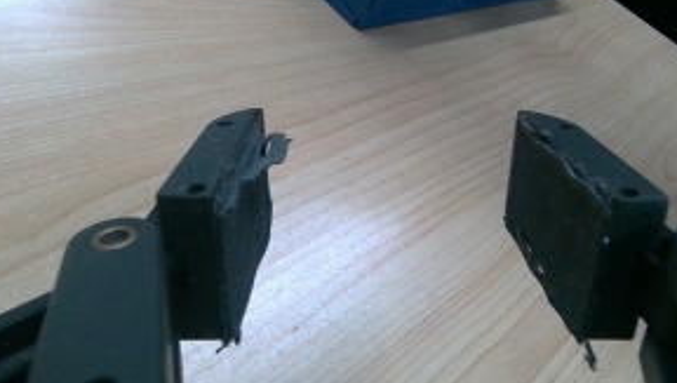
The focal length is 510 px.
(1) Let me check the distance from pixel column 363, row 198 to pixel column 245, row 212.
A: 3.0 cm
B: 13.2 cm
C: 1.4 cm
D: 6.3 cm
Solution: B: 13.2 cm
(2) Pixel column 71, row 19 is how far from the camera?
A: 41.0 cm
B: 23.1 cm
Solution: B: 23.1 cm
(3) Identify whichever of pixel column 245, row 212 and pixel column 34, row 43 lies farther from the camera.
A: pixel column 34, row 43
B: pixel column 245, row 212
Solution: A: pixel column 34, row 43
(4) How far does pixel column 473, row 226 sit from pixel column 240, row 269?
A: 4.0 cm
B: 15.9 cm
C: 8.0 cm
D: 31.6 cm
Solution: B: 15.9 cm
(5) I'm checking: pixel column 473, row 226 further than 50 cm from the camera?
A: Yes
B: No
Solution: B: No
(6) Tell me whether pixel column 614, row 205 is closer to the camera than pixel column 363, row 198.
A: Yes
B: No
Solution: A: Yes
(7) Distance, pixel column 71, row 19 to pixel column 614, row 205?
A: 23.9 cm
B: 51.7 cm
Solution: A: 23.9 cm
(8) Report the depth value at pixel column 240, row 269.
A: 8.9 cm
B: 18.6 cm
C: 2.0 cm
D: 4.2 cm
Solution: A: 8.9 cm
